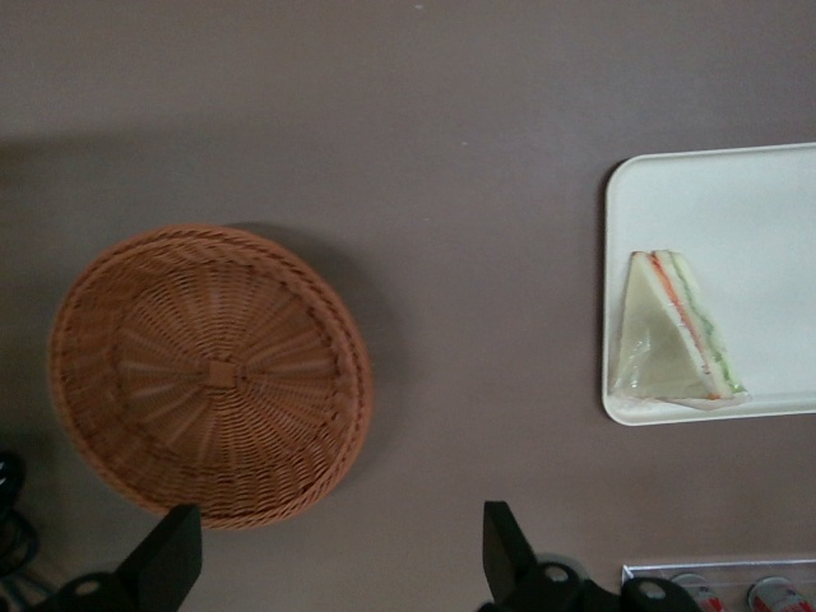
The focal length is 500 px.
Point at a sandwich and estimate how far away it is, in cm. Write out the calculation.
Location: (676, 328)
Endpoints: (676, 401), (694, 278)
Size in pixels = √((694 − 676)² + (401 − 278)²) = 124 px
Physical size ≈ 12.5 cm
Depth = focal length × physical size / size in pixels = 500 × 12.5 / 124 = 50.4 cm
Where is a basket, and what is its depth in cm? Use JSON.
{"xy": [211, 372], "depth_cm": 48.1}
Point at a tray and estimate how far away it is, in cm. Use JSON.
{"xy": [752, 204], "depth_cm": 46.3}
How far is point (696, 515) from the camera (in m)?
0.54
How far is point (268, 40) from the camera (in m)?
0.43
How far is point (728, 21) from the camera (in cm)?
42.8
